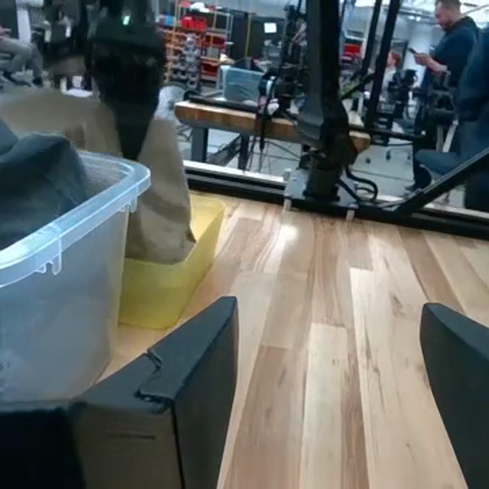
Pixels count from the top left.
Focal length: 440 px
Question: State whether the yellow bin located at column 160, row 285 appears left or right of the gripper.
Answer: left

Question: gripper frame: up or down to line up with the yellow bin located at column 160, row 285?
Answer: down

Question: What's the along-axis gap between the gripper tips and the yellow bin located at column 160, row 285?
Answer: 260 mm

